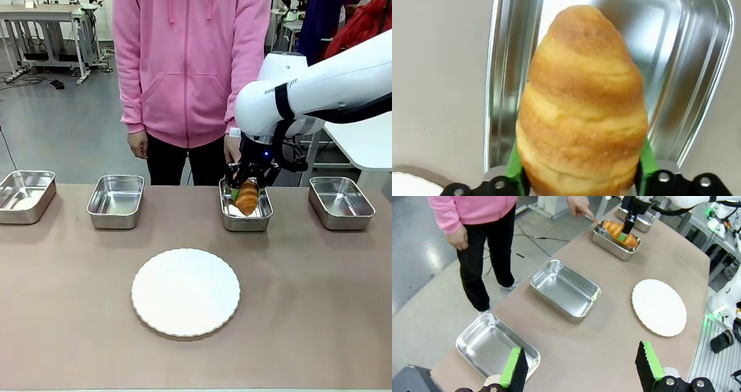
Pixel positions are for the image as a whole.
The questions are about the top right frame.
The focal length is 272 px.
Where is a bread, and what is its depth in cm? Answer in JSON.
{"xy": [580, 111], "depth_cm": 9.6}
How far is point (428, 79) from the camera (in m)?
0.23
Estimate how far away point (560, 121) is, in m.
0.10
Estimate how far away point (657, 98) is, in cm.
19.8
